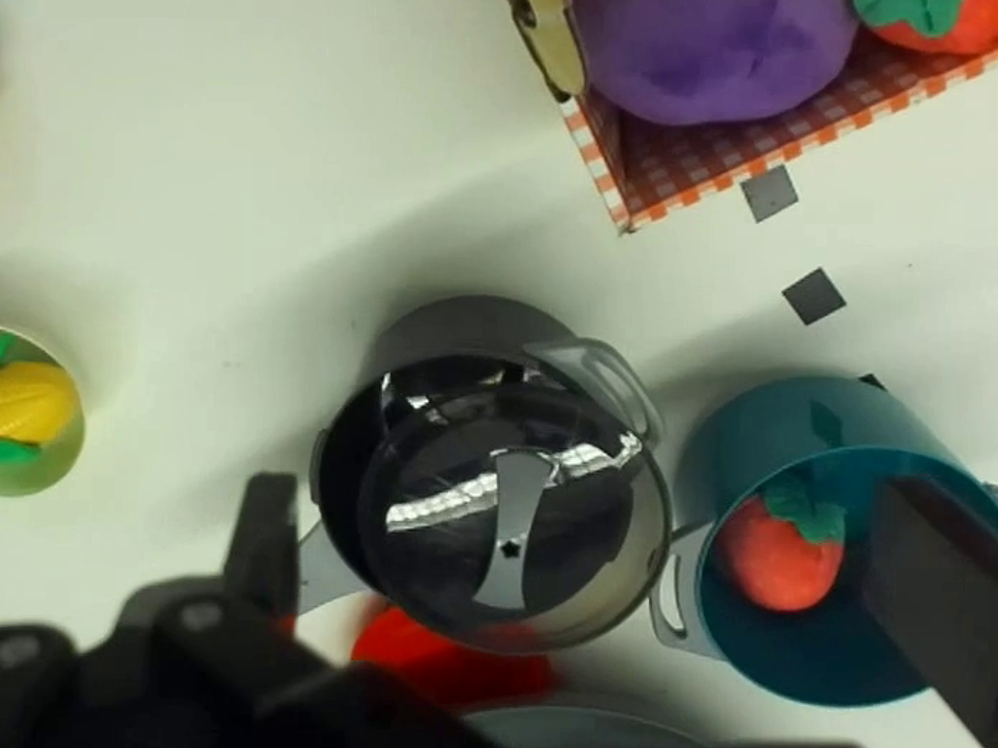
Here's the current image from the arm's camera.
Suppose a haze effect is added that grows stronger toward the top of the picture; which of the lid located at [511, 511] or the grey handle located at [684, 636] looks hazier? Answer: the lid
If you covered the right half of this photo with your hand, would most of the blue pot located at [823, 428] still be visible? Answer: no
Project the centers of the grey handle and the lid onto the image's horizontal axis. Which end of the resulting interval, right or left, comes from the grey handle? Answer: right
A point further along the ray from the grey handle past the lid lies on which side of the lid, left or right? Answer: left
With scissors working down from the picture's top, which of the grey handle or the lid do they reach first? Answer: the lid
